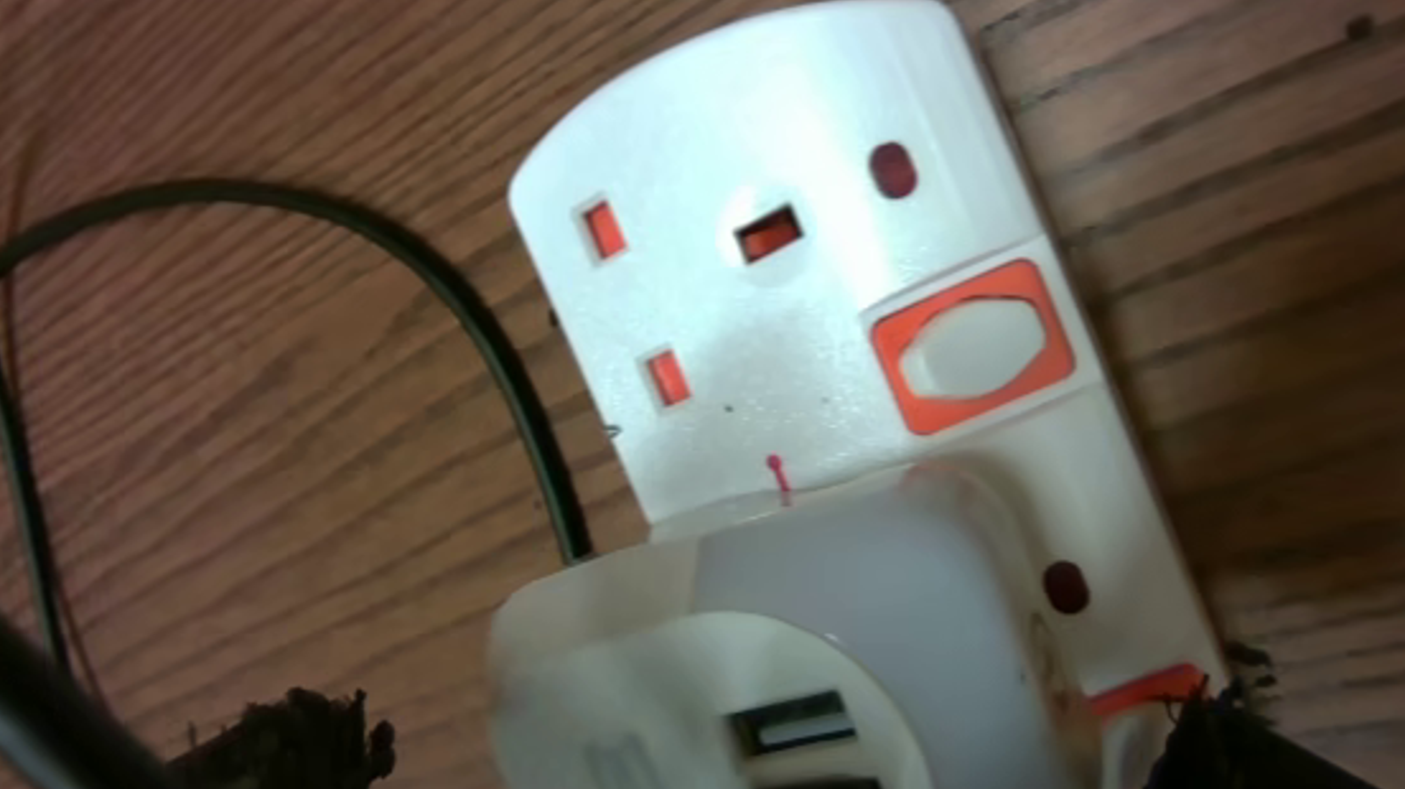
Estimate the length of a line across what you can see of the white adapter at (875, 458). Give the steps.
Physical span ≈ 7.9 cm
Edges: (498, 611), (1100, 368)
Span in the image = sqrt((1100 - 498)^2 + (611 - 368)^2) = 649 px
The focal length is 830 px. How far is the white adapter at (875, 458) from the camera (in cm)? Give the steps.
Distance from the camera = focal length * physical span / span in the image = 830 * 7.9 / 649 = 10.1 cm
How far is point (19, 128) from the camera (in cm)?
19.6
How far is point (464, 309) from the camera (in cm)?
15.4
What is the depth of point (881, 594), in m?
0.076
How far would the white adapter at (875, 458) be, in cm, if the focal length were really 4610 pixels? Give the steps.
Distance from the camera = focal length * physical span / span in the image = 4610 * 7.9 / 649 = 56.1 cm
